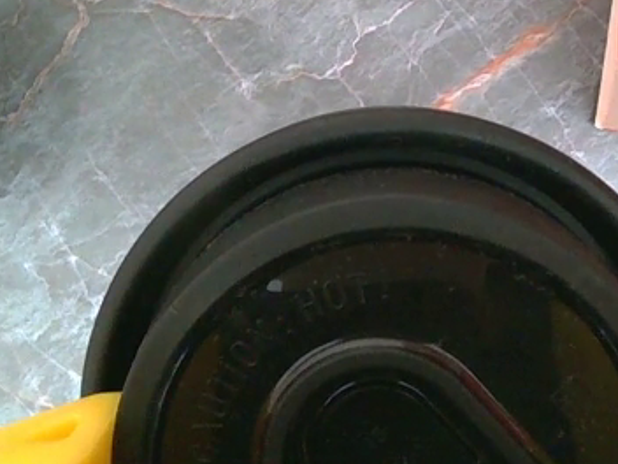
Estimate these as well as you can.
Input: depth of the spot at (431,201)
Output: 8.1 centimetres.
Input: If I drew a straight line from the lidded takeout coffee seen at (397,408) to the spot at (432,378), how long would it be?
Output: 0.7 centimetres.
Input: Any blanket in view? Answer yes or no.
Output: No.
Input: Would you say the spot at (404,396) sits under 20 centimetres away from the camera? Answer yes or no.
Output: Yes.
